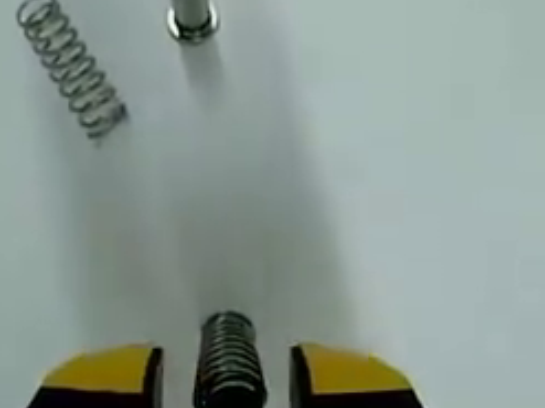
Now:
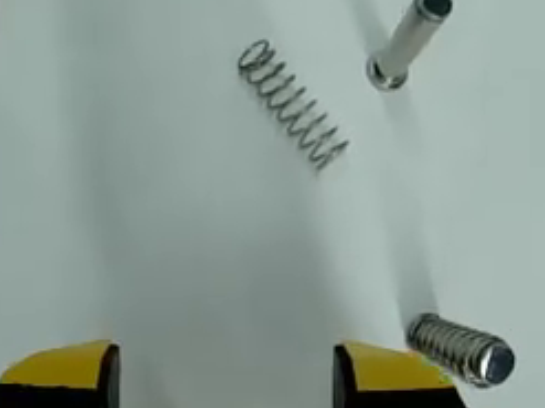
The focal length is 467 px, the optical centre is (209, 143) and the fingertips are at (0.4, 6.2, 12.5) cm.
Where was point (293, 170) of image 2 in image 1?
[72, 138]
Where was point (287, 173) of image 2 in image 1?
[64, 140]
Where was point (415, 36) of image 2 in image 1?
out of view
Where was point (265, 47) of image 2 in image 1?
[49, 1]
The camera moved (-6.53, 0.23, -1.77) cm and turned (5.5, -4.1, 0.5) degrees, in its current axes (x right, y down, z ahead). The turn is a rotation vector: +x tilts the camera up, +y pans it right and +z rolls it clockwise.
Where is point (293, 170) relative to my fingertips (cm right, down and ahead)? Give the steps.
In image 1: (72, 138)
Lens distortion: small
With the camera's turn undone = (72, 138) rotated by (-5.5, 4.1, -0.5) degrees = (107, 184)
Disparity in x = 107 - 293 = -186 px
Pixels from centre = 107 - 209 = -102 px
Depth = (focal length * move right - pixels from centre * move ahead) / disparity = (467 * (-6.53) - (-102) * (-1.77)) / (-186) = (-3049.51 - 180.54) / (-186) = -3230.05 / (-186) = 17.4 cm
Right of the camera = (x - centre x) * depth / focal length = (293 - 209) * 17.4 / 467 = 3.1 cm
Down from the camera = (y - centre y) * depth / focal length = (170 - 143) * 17.4 / 467 = 1.0 cm
From the fingertips = (right, down, depth) - fingertips = (3.1, 1.0, 17.4) - (0.4, 6.2, 12.5) = (2.7, -5.2, 4.9) cm
Between the fingers? no
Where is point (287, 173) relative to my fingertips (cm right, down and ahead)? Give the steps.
In image 1: (64, 140)
Lens distortion: small
With the camera's turn undone = (64, 140) rotated by (-5.5, 4.1, -0.5) degrees = (100, 186)
Disparity in x = 100 - 287 = -187 px
Pixels from centre = 100 - 209 = -109 px
Depth = (focal length * move right - pixels from centre * move ahead) / disparity = (467 * (-6.53) - (-109) * (-1.77)) / (-187) = (-3049.51 - 192.93) / (-187) = -3242.44 / (-187) = 17.3 cm
Right of the camera = (x - centre x) * depth / focal length = (287 - 209) * 17.3 / 467 = 2.9 cm
Down from the camera = (y - centre y) * depth / focal length = (173 - 143) * 17.3 / 467 = 1.1 cm
From the fingertips = (right, down, depth) - fingertips = (2.9, 1.1, 17.3) - (0.4, 6.2, 12.5) = (2.5, -5.1, 4.8) cm
Between the fingers? no
